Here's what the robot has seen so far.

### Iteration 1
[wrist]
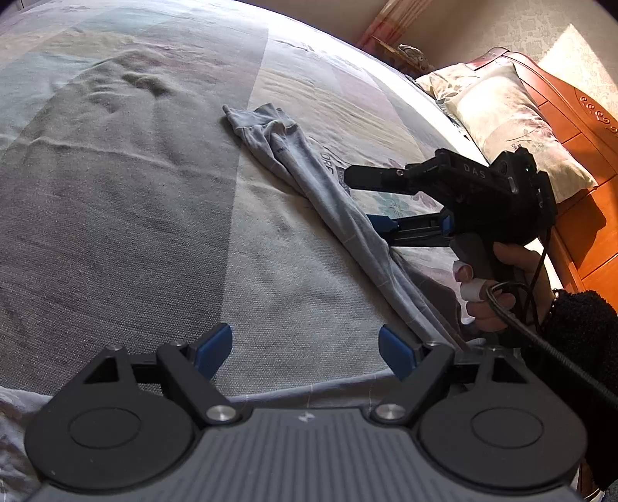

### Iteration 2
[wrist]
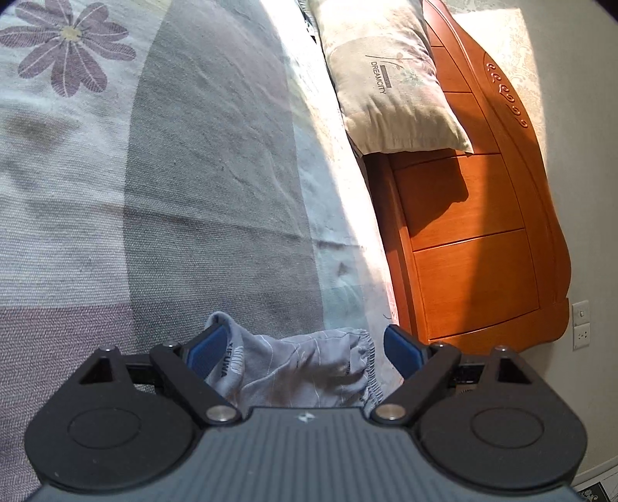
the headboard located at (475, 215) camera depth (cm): 74
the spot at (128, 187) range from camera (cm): 14
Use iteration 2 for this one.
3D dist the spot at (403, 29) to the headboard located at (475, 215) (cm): 61
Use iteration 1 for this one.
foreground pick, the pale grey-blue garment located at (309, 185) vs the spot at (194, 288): spot at (194, 288)
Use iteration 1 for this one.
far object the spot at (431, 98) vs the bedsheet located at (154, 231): spot at (431, 98)
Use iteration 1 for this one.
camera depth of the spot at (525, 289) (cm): 20
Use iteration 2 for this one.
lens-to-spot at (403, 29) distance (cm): 61
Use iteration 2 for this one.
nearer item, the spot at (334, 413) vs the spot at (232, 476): spot at (232, 476)
